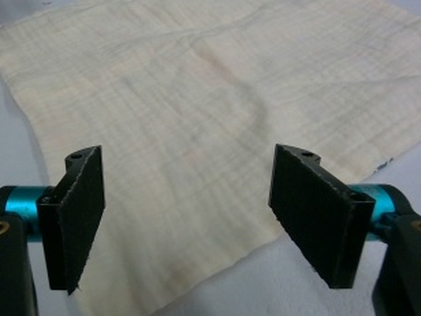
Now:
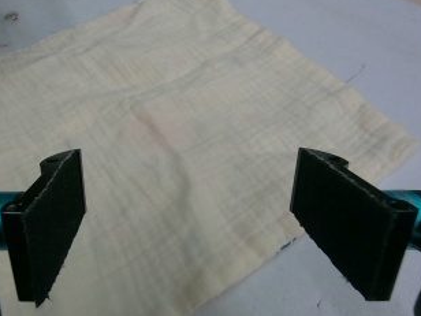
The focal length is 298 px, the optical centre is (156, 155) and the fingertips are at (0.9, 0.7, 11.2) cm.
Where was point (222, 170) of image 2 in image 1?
[296, 99]
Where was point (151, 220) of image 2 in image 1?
[225, 146]
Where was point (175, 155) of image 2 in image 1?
[244, 85]
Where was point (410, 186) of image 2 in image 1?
out of view
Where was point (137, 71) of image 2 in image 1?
[191, 16]
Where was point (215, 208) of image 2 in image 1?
[297, 131]
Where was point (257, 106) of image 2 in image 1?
[325, 41]
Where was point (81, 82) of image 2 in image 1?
[132, 28]
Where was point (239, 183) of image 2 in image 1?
[318, 110]
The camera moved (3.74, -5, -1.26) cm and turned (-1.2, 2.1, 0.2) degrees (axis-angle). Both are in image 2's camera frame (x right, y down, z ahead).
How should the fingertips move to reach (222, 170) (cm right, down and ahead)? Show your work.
Same point in image 1: (296, 99)
Lens distortion: small
With the camera's turn undone = (296, 99) rotated by (1.2, -2.1, -0.2) degrees = (283, 93)
Shift in y = 93 - 170 = -77 px
Pixels from centre = 93 - 155 = -62 px
Depth = (focal length * move down - pixels from centre * move ahead) / shift = (298 * (-5) - (-62) * (-1.26)) / (-77) = (-1490 - 78.12) / (-77) = -1568.12 / (-77) = 20.4 cm
Right of the camera = (x - centre x) * depth / focal length = (222 - 156) * 20.4 / 298 = 4.5 cm
Down from the camera = (y - centre y) * depth / focal length = (170 - 155) * 20.4 / 298 = 1.0 cm
Offset = (right, down, depth) - fingertips = (4.5, 1.0, 20.4) - (0.9, 0.7, 11.2) = (3.6, 0.3, 9.2) cm
If I closed now, would that point be between the fingertips? no
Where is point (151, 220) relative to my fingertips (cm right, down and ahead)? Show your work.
Same point in image 1: (225, 146)
Lens distortion: small
With the camera's turn undone = (225, 146) rotated by (1.2, -2.1, -0.2) degrees = (214, 140)
Shift in y = 140 - 220 = -80 px
Pixels from centre = 140 - 155 = -15 px
Depth = (focal length * move down - pixels from centre * move ahead) / shift = (298 * (-5) - (-15) * (-1.26)) / (-80) = (-1490 - 18.9) / (-80) = -1508.9 / (-80) = 18.9 cm
Right of the camera = (x - centre x) * depth / focal length = (151 - 156) * 18.9 / 298 = -0.3 cm
Down from the camera = (y - centre y) * depth / focal length = (220 - 155) * 18.9 / 298 = 4.1 cm
Offset = (right, down, depth) - fingertips = (-0.3, 4.1, 18.9) - (0.9, 0.7, 11.2) = (-1.2, 3.4, 7.7) cm
If I closed now, would that point be between the fingertips? no
